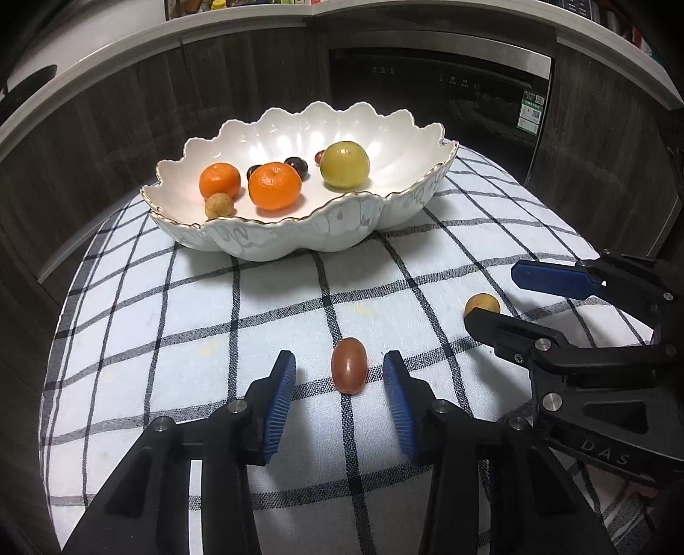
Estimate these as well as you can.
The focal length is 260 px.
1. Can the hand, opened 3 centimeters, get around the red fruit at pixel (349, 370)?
yes
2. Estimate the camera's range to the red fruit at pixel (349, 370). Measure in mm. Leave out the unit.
122
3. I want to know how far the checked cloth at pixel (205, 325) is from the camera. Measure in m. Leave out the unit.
0.158
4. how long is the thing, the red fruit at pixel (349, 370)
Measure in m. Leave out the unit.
0.029
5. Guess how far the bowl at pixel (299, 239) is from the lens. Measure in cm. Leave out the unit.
14.3
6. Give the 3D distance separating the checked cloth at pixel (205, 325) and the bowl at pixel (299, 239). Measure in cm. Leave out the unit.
8.6
